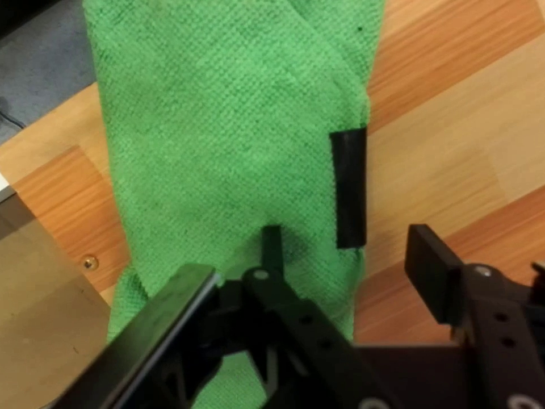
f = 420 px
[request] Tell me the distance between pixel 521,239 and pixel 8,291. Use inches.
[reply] approx. 12.7 inches
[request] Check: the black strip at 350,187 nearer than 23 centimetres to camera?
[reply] yes
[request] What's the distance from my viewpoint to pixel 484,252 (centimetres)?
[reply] approx. 19.0 centimetres
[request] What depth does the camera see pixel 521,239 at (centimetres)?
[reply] approx. 18.8 centimetres
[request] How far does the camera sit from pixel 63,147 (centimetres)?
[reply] approx. 18.1 centimetres
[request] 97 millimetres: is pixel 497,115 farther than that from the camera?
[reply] yes
